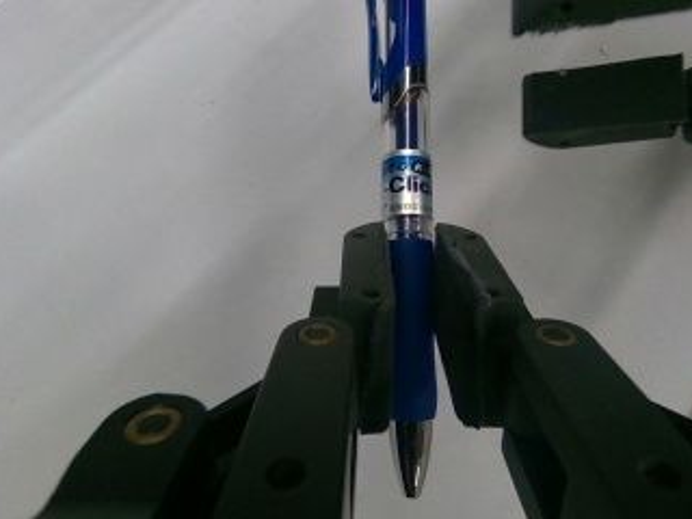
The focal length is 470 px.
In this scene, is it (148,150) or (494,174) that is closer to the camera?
(148,150)

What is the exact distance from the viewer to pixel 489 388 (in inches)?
3.06

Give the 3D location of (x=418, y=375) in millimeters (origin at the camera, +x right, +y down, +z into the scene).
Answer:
(15, 24, 95)

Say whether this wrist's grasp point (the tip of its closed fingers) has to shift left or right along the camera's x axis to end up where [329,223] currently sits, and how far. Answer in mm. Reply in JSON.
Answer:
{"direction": "left", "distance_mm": 23}

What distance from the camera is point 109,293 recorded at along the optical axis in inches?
6.09

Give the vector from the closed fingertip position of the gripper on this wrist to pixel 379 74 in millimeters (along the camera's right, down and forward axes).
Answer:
(-10, -42, -9)

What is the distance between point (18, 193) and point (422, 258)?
0.135m

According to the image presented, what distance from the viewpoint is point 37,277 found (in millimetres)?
152

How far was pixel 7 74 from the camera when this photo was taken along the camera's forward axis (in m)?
0.161

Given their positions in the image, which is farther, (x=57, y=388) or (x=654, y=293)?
(x=654, y=293)

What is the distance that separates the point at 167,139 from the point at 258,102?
0.034 m

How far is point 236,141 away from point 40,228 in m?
0.068

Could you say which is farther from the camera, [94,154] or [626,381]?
[94,154]

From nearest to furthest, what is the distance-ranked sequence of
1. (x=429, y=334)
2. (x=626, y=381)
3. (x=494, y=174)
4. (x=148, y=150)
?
(x=626, y=381) → (x=429, y=334) → (x=148, y=150) → (x=494, y=174)

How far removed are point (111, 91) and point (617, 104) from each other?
0.162 m

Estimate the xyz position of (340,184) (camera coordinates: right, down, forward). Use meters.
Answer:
(-0.002, -0.027, 0.174)

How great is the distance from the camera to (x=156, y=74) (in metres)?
0.169

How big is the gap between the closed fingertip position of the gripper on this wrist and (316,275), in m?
0.062

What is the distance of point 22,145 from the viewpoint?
6.22 inches

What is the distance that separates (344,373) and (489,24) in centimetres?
18.9

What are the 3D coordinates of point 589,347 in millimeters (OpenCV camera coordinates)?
(36, 13, 67)

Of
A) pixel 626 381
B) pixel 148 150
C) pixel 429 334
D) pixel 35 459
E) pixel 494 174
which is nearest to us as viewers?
pixel 626 381

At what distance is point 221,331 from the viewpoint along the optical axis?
158 mm

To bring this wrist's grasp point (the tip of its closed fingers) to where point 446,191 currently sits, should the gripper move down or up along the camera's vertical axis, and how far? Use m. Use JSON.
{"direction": "up", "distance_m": 0.029}

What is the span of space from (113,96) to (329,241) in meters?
0.089

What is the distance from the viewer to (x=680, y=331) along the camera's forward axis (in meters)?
0.188

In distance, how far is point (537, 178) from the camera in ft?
0.620
